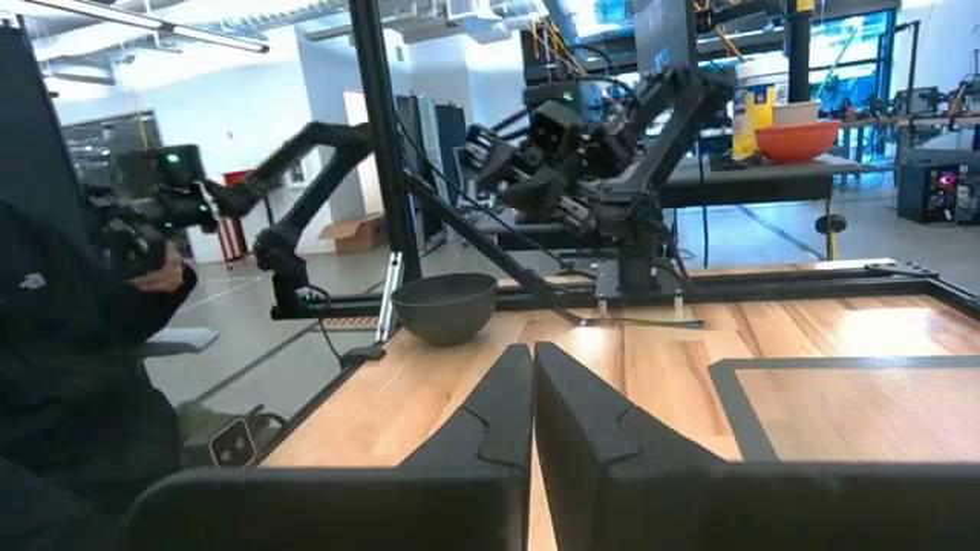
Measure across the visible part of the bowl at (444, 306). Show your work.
Physical size ≈ 13.0 cm
Edges: (399, 318), (496, 302)
Size in the image = √((496 − 399)² + (318 − 302)²) = 98 px
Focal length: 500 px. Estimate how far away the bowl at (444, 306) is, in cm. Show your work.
Depth = focal length × physical size / size in the image = 500 × 13.0 / 98 = 66.3 cm
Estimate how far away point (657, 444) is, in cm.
6.3
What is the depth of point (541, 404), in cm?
8.8
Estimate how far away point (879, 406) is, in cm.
42.6
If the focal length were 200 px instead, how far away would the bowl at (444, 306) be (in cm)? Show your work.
Depth = focal length × physical size / size in the image = 200 × 13.0 / 98 = 26.5 cm
